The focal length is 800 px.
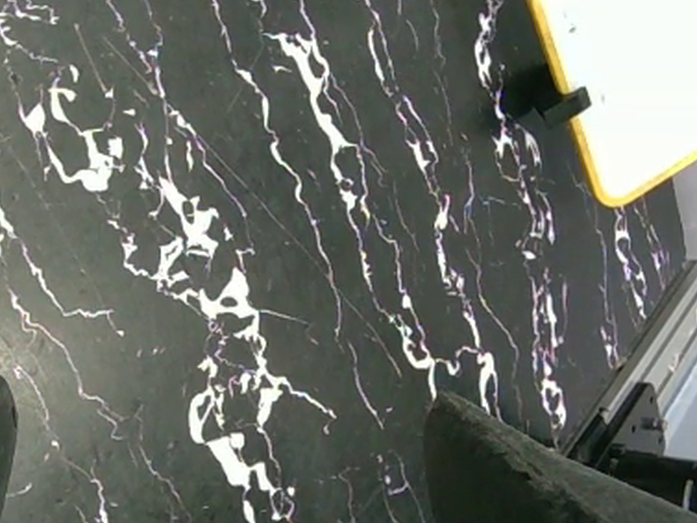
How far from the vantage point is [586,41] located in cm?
51.8

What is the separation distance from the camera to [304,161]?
0.375m

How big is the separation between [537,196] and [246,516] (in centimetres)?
30.7

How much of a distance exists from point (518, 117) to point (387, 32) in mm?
140

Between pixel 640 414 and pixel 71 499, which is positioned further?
pixel 640 414

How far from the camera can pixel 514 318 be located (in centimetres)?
52.5

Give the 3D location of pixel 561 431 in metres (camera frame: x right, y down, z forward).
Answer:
(0.144, 0.118, 0.574)

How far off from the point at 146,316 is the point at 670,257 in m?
0.559

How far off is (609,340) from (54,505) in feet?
1.563

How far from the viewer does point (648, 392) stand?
2.212ft

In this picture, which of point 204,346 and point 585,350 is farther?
point 585,350

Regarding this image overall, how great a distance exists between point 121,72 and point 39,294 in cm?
9.1

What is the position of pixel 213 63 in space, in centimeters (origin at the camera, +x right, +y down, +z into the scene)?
(-5.7, -8.2, 33.3)

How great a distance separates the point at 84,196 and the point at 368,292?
0.171 metres

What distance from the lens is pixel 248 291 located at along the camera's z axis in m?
0.346

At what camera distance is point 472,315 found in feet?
1.601

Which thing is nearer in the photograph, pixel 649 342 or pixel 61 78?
pixel 61 78

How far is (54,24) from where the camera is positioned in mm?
275

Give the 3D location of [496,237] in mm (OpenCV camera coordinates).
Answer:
(88, -14, 510)

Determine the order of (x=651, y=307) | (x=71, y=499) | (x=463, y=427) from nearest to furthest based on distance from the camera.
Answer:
(x=463, y=427)
(x=71, y=499)
(x=651, y=307)

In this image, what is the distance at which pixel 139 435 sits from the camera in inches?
11.73

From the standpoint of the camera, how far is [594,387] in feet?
2.015

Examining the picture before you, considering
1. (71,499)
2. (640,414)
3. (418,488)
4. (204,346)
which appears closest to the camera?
(71,499)
